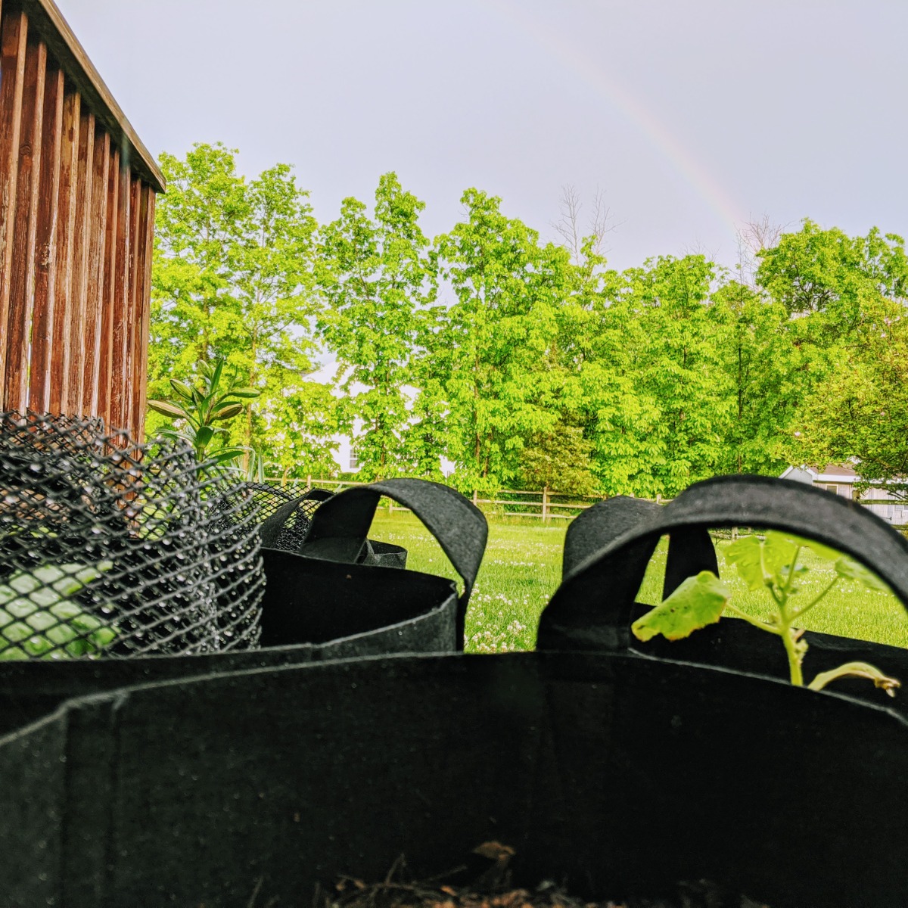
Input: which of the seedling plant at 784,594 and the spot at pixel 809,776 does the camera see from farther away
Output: The seedling plant at 784,594
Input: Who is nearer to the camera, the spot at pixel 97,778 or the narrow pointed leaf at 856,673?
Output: The spot at pixel 97,778
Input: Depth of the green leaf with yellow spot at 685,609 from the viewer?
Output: About 532mm
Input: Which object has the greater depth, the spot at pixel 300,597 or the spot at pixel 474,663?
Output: The spot at pixel 300,597
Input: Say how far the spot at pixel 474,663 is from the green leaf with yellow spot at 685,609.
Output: About 179mm
